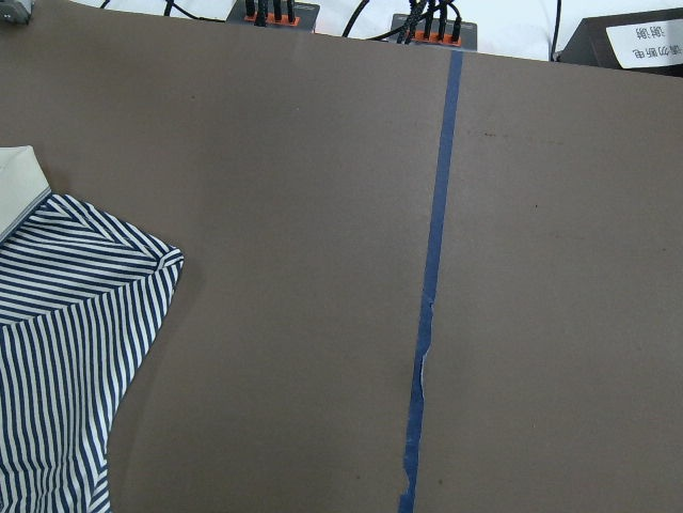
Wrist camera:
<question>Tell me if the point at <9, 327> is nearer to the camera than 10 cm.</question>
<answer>No.</answer>
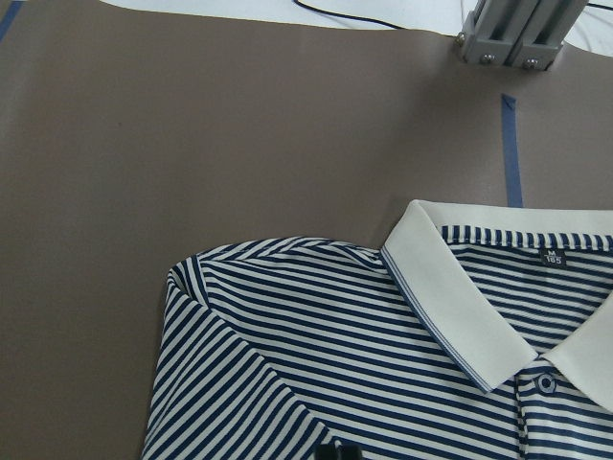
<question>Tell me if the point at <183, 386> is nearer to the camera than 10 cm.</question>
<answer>No.</answer>
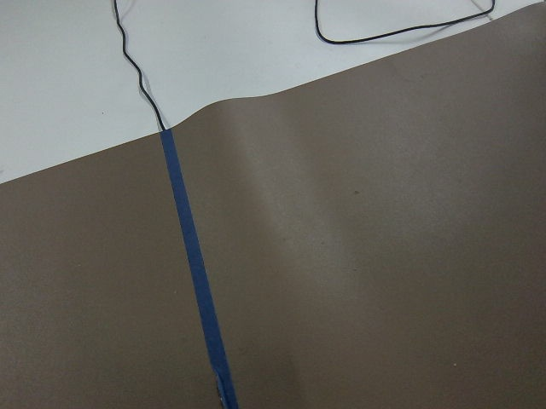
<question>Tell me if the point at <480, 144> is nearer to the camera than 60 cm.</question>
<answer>Yes.</answer>
